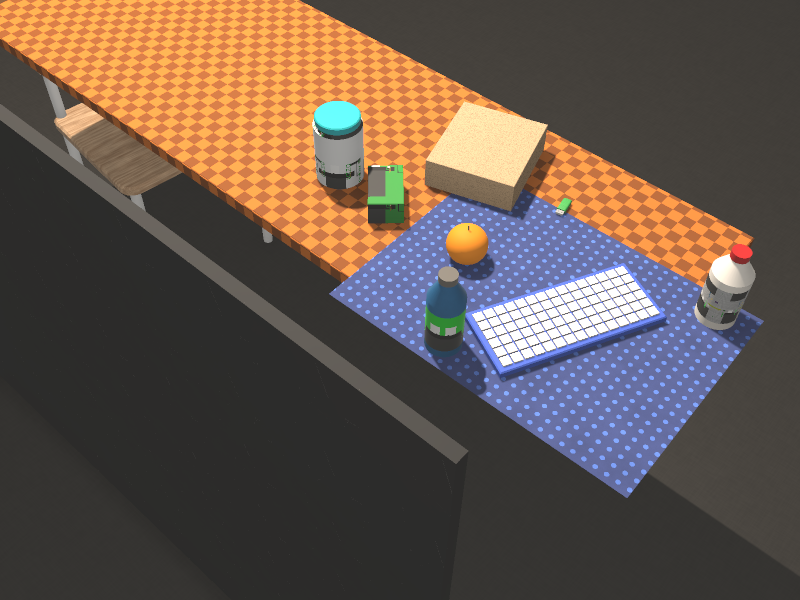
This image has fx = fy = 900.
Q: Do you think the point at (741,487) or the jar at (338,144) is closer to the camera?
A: the jar at (338,144)
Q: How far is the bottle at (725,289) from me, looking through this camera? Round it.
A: around 1.4 m
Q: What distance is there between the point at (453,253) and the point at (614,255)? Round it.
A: around 0.3 m
